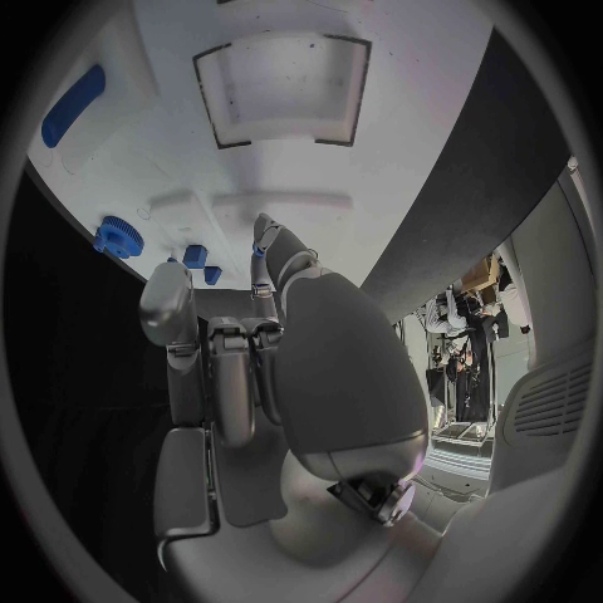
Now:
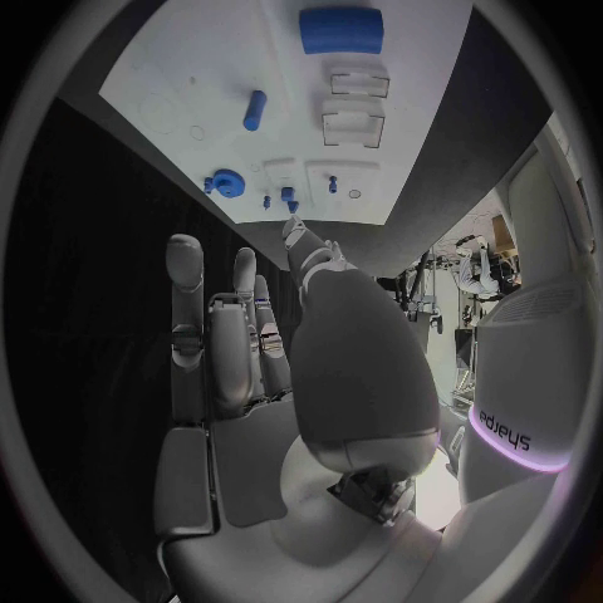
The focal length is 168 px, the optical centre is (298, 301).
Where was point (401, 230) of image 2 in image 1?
[377, 299]
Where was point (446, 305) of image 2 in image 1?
[415, 349]
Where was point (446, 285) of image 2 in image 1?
[414, 329]
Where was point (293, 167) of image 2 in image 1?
[194, 209]
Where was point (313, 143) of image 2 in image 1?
[214, 157]
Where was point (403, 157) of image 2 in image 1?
[399, 182]
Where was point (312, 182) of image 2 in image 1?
[229, 235]
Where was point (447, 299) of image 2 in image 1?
[416, 343]
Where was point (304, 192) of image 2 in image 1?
[224, 253]
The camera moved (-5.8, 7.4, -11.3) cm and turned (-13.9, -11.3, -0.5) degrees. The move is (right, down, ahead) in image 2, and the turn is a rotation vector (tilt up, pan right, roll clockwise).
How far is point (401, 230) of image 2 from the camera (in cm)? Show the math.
Match in image 1: (377, 299)
Lens distortion: too large to triangulate
Depth ≈ 35.6 cm
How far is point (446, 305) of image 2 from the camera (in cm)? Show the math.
Match in image 1: (415, 349)
Lens distortion: too large to triangulate
Depth ≈ 236.8 cm
